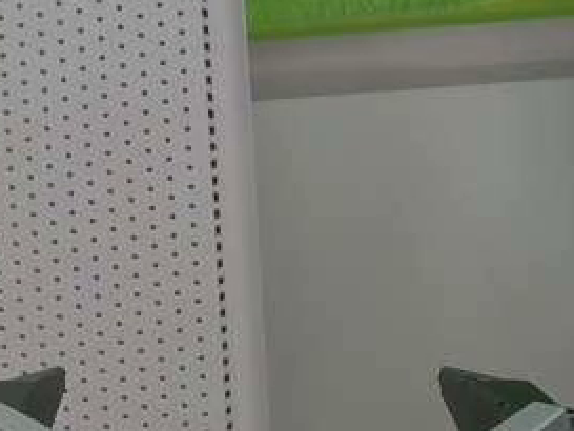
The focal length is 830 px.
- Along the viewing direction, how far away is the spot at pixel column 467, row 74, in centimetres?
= 117.7
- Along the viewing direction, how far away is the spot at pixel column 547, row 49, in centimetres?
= 117.4
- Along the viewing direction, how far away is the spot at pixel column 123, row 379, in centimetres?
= 68.4
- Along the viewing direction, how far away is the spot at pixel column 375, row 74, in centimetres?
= 117.7
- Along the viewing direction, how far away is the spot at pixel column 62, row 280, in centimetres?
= 67.8
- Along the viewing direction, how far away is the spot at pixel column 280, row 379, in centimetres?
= 120.8
